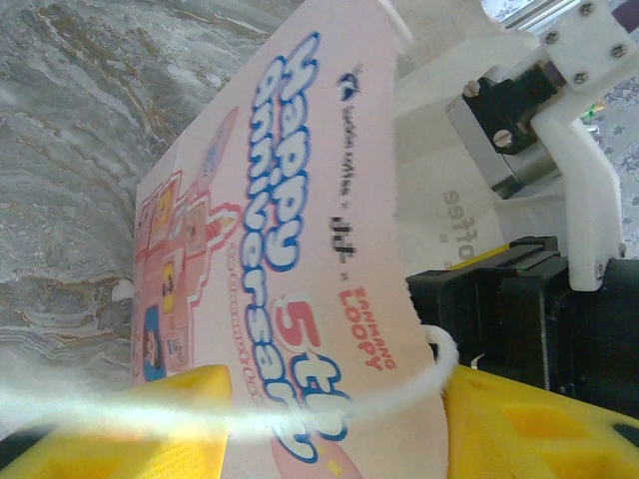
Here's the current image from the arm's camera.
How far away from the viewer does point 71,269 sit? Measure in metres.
0.297 m
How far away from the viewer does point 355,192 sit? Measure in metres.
0.091 m
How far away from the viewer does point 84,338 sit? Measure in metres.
0.293 m
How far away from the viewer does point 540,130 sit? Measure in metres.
0.118 m
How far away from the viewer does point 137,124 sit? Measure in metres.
0.352 m
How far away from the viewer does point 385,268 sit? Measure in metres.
0.086 m
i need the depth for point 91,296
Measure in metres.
0.302 m
